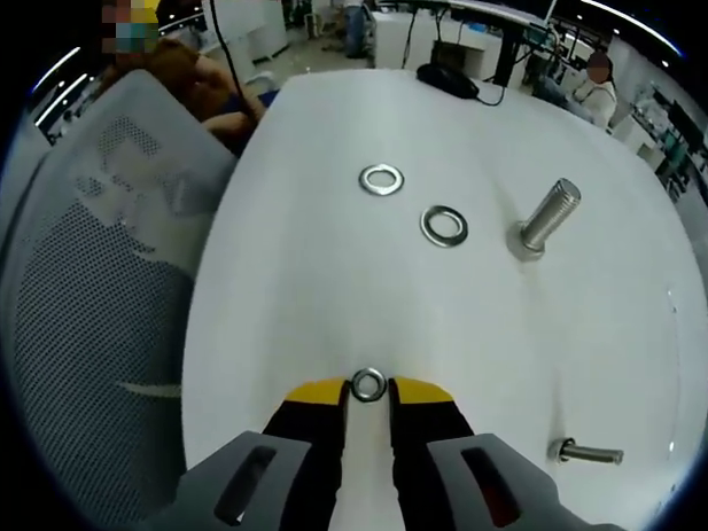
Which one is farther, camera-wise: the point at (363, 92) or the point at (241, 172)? the point at (363, 92)
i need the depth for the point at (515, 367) around 11.6 centimeters
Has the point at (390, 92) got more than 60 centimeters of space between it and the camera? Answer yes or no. no
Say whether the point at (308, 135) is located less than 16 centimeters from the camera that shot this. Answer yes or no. no
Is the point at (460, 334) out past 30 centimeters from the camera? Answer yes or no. no
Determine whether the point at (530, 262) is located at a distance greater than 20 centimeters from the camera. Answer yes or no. no
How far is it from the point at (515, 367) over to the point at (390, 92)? around 35.1 centimeters
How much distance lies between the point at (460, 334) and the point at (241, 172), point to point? around 23.3 centimeters
